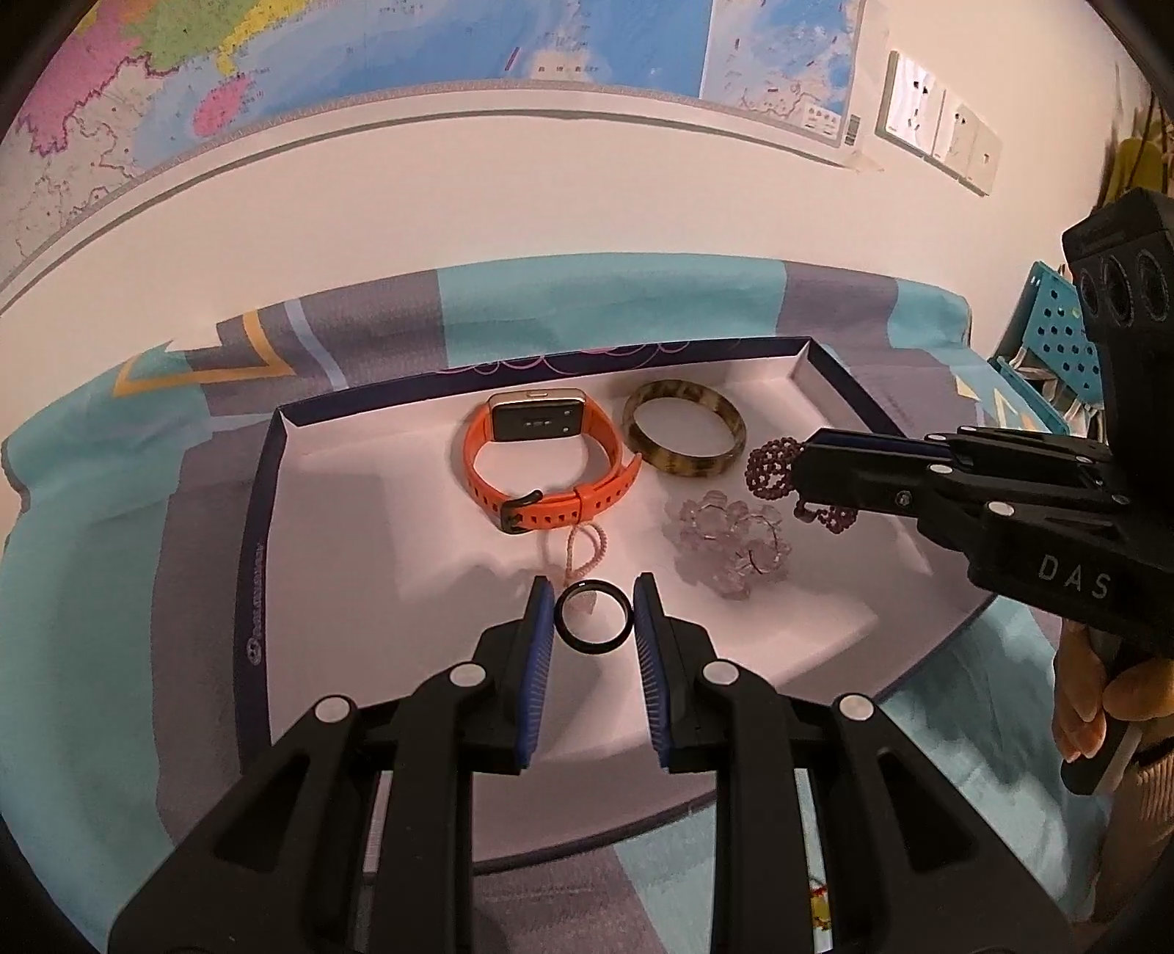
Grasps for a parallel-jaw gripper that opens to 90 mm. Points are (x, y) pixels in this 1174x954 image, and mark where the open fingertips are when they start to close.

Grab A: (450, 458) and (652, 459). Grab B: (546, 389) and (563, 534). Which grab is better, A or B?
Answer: A

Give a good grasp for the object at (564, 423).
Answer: [[448, 461], [657, 471]]

